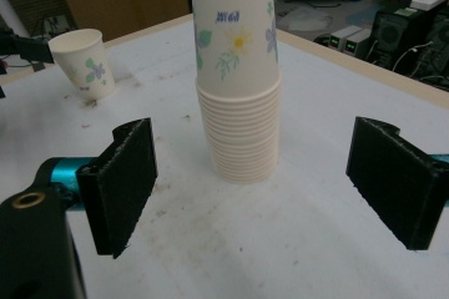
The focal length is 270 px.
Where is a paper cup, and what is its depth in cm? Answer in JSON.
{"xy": [67, 52], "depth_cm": 34.3}
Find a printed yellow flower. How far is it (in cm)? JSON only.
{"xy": [238, 36], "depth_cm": 17.7}
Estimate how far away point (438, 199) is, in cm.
7.1
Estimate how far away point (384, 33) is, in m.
1.335
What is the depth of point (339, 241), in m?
0.222
